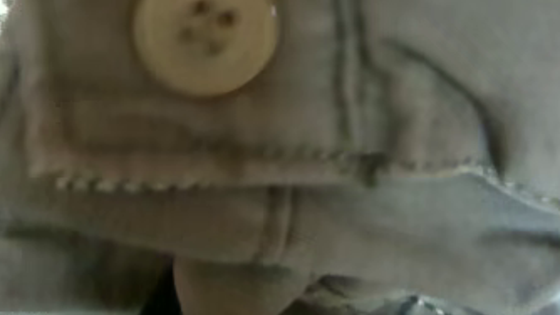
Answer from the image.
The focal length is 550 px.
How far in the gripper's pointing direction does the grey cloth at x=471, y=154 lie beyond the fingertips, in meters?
roughly 0.010m
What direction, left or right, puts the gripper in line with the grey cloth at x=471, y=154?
right
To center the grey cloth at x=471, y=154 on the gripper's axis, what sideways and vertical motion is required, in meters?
0.046m right / 0.023m up
